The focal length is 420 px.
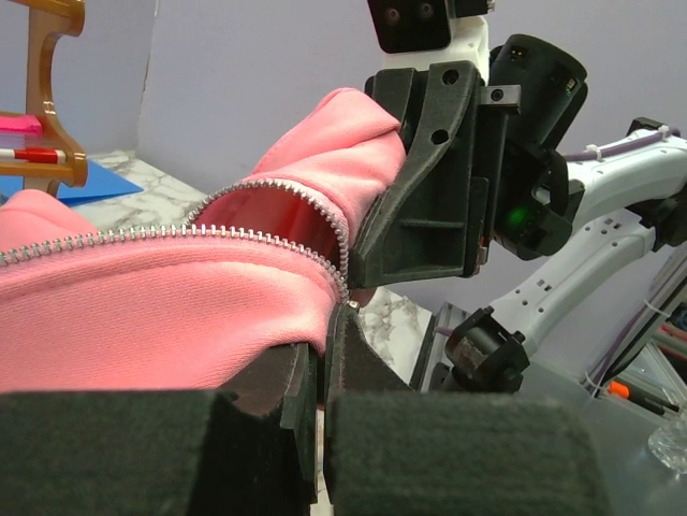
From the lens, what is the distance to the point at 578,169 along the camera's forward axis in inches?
14.20

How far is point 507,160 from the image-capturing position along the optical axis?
293mm

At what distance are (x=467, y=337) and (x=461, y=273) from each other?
0.973 ft

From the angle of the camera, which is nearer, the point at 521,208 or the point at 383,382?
the point at 383,382

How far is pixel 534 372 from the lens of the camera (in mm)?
727

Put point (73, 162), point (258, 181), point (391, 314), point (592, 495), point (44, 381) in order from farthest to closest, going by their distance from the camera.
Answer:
1. point (391, 314)
2. point (73, 162)
3. point (258, 181)
4. point (44, 381)
5. point (592, 495)

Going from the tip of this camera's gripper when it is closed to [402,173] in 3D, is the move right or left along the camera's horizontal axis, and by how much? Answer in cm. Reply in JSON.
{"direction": "right", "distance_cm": 2.9}

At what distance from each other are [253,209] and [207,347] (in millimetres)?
62

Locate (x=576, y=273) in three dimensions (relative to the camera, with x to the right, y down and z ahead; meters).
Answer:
(0.253, 0.011, 0.461)

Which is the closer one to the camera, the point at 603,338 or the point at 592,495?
the point at 592,495

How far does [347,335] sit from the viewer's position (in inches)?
4.32

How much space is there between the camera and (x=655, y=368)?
955mm

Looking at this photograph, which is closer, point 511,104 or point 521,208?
point 511,104

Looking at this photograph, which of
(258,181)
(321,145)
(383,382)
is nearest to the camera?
(383,382)

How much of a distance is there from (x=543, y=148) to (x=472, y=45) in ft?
0.349

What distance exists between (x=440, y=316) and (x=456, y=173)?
594 millimetres

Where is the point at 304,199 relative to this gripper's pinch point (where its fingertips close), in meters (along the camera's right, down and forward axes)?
(-0.008, -0.041, -0.005)

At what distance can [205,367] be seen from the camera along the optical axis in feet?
0.329

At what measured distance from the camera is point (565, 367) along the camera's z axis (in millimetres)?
768

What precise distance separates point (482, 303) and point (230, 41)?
2.252 feet

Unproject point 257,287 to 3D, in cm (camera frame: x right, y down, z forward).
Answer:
(-2.4, 0.6, 11.1)

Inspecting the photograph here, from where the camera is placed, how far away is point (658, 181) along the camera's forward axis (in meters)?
0.399

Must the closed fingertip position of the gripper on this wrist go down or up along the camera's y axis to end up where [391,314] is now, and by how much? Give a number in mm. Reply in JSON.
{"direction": "down", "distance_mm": 69}

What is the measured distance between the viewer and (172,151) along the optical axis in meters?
0.901

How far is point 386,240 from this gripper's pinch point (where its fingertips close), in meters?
0.039

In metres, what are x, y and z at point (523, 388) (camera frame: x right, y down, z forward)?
(0.282, 0.200, 0.670)

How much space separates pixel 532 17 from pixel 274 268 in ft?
2.270
